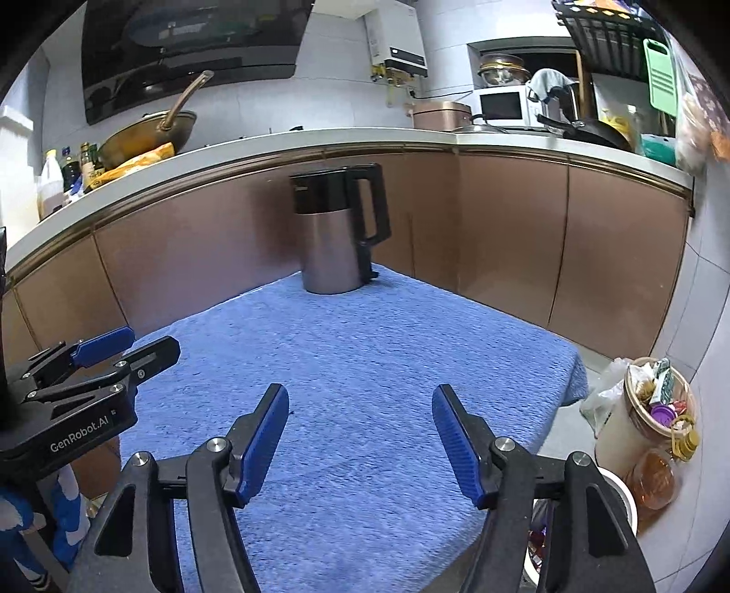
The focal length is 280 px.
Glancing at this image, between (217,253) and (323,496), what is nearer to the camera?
(323,496)

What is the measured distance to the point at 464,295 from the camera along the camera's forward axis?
119.5 cm

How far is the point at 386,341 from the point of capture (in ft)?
1.290

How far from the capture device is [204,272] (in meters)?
0.536

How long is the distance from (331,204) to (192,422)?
0.412 metres

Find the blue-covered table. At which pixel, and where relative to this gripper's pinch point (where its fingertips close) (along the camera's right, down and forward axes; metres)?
[365, 365], offset (0.006, 0.024, 0.228)

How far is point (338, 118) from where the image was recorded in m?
1.117

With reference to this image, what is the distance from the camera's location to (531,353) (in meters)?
0.324

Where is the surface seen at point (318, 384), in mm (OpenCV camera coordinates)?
(-51, 82, 334)

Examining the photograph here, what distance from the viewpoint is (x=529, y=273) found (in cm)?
89.9

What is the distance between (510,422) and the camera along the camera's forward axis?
242mm

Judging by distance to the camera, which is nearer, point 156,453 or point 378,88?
point 156,453

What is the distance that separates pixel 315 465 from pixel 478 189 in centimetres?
104.4

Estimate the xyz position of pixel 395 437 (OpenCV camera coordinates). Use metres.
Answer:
(0.034, 0.116, 0.254)

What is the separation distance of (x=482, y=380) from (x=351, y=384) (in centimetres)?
15.4

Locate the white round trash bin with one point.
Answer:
[630,508]

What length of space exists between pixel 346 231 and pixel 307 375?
0.278 meters

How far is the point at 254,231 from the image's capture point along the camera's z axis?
1.893 feet

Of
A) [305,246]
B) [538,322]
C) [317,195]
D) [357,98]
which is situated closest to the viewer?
[317,195]
